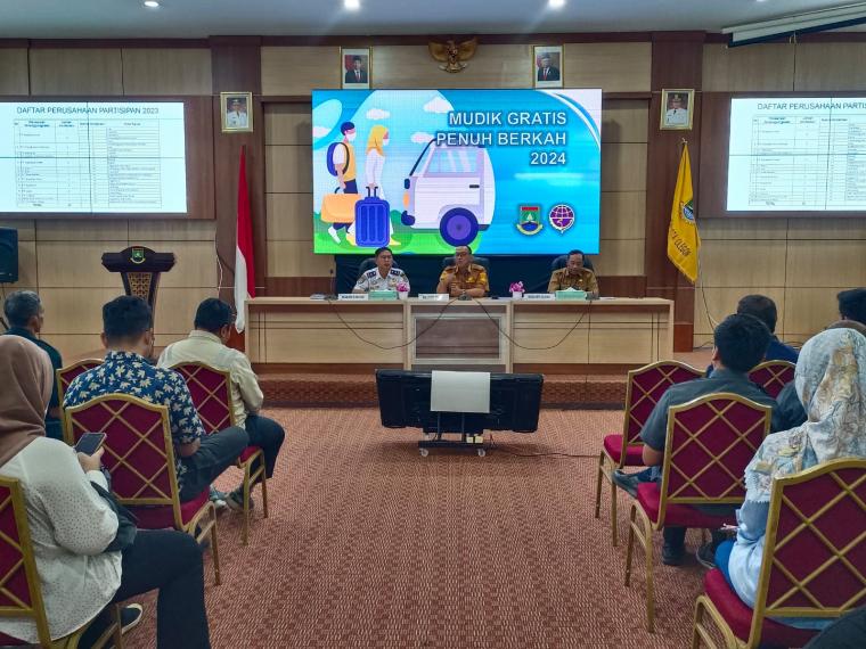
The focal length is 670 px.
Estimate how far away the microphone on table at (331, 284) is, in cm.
706.2
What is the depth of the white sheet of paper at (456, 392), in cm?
383.4
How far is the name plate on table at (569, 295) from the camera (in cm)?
531.6
